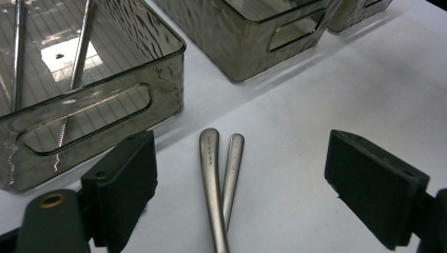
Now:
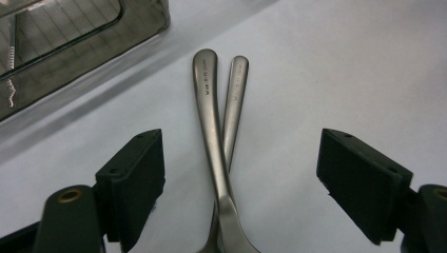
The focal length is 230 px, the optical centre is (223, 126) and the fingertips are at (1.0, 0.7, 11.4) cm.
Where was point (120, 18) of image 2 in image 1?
[148, 107]
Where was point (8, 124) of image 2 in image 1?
[48, 185]
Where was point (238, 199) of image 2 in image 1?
[235, 252]
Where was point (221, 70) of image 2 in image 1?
[222, 144]
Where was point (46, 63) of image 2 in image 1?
[88, 140]
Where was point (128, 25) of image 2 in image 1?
[152, 111]
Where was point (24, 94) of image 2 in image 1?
[66, 161]
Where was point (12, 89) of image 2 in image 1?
[57, 159]
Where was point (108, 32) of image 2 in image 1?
[137, 116]
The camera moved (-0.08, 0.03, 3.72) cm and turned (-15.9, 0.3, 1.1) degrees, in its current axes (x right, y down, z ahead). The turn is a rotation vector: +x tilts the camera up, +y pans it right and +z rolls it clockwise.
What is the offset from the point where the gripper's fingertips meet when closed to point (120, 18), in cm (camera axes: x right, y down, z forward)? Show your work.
In image 1: (148, 107)
Lens distortion: small
With the camera's turn undone = (148, 107) rotated by (15.9, -0.3, -1.1) degrees = (141, 41)
Parallax in y = 41 - 18 = 23 px
Pixels from centre = 41 - 126 = -85 px
Depth = (focal length · move down - pixels from centre · move ahead) / parallax = (230 · 0.03 - (-85) · 3.72) / 23 = (6.9 - (-316.2)) / 23 = 323.1 / 23 = 14.0 cm
Right of the camera = (x - centre x) · depth / focal length = (120 - 223) · 14.0 / 230 = -6.3 cm
Down from the camera = (y - centre y) · depth / focal length = (18 - 126) · 14.0 / 230 = -6.6 cm
Offset = (right, down, depth) - fingertips = (-6.3, -6.6, 14.0) - (1.0, 0.7, 11.4) = (-7.3, -7.3, 2.6) cm
Between the fingers? no
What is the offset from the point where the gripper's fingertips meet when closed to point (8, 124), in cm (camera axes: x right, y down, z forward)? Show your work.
In image 1: (48, 185)
Lens distortion: small
With the camera's turn undone = (48, 185) rotated by (15.9, -0.3, -1.1) degrees = (52, 123)
Parallax in x = 52 - 8 = 44 px
Pixels from centre = 52 - 223 = -171 px
Depth = (focal length · move right - pixels from centre · move ahead) / parallax = (230 · (-0.08) - (-171) · 3.72) / 44 = (-18.4 - (-636.12)) / 44 = 617.72 / 44 = 14.0 cm
Right of the camera = (x - centre x) · depth / focal length = (8 - 223) · 14.0 / 230 = -13.1 cm
Down from the camera = (y - centre y) · depth / focal length = (124 - 126) · 14.0 / 230 = -0.1 cm
Offset = (right, down, depth) - fingertips = (-13.1, -0.1, 14.0) - (1.0, 0.7, 11.4) = (-14.1, -0.8, 2.6) cm
Between the fingers? no
